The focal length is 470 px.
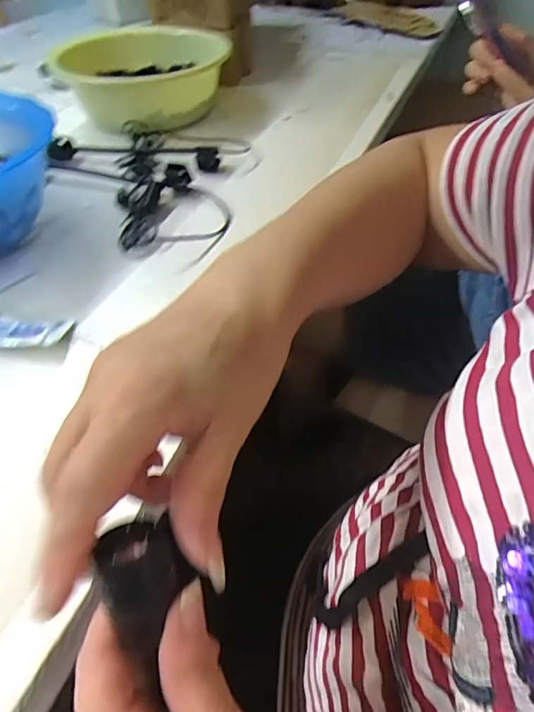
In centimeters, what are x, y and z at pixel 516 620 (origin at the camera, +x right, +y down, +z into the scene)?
(9.4, 9.9, 17.8)

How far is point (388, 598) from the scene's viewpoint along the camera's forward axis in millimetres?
256

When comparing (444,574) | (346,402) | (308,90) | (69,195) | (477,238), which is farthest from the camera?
(308,90)

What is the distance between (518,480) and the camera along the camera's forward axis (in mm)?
200

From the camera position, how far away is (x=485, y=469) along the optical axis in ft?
0.70

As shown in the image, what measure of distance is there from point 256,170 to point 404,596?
47.9 cm

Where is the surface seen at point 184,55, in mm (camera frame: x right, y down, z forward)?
(-127, -464, 731)

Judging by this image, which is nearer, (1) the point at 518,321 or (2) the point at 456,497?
(2) the point at 456,497

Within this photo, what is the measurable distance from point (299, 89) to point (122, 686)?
97.1cm

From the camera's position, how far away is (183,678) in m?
0.17

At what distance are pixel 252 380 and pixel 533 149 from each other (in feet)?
0.64

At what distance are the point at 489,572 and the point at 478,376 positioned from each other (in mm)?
100

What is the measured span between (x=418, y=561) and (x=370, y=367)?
45.1 centimetres

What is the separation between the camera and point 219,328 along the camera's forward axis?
0.594 feet

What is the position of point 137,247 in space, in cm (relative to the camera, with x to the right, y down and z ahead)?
(-12.2, -10.2, 44.8)

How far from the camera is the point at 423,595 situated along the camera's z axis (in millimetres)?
246

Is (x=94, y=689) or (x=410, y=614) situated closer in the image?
(x=94, y=689)

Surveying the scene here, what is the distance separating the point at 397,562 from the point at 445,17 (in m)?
1.30

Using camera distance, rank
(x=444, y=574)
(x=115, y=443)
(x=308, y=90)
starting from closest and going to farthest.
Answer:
1. (x=115, y=443)
2. (x=444, y=574)
3. (x=308, y=90)

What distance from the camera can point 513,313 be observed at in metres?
0.27

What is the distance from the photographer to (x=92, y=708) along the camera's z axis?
159 millimetres

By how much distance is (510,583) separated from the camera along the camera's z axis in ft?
0.61

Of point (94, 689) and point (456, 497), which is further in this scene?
point (456, 497)
